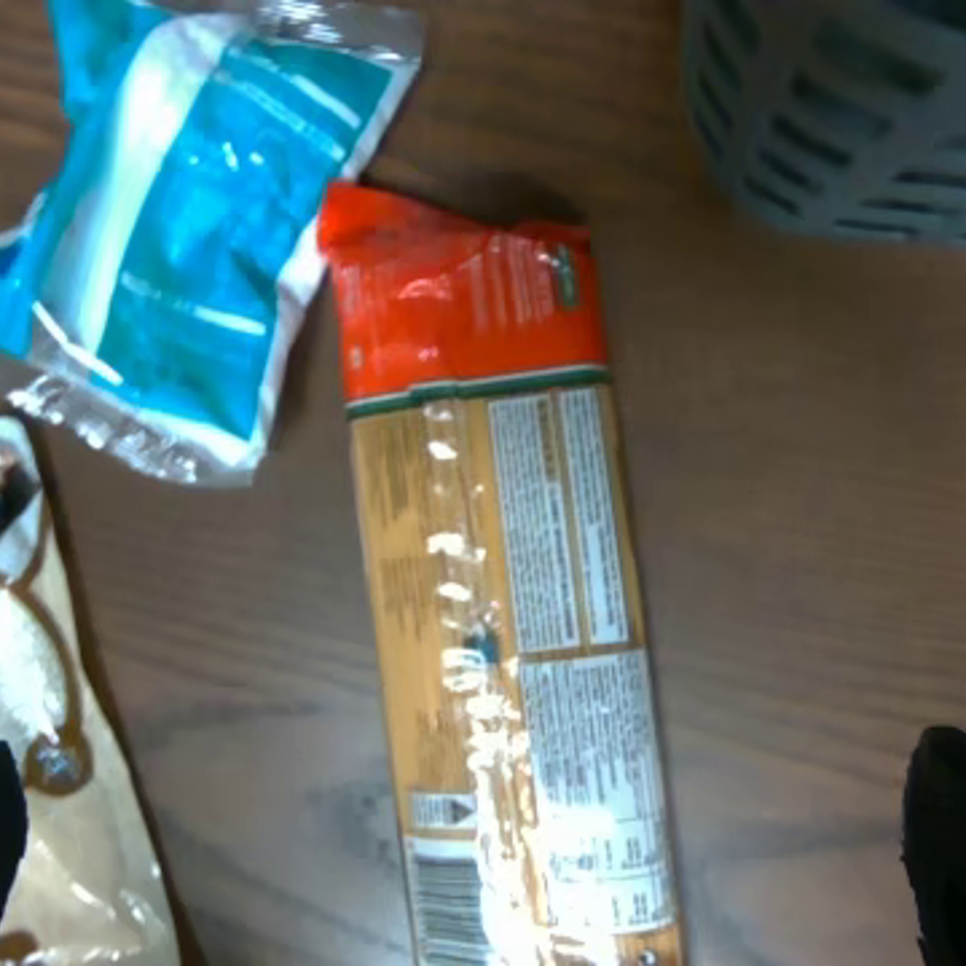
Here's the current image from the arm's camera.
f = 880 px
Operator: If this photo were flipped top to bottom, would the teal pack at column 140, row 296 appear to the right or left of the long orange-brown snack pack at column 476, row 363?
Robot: left
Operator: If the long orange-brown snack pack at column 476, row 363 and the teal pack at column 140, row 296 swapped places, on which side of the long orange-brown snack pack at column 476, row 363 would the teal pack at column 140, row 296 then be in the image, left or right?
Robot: right
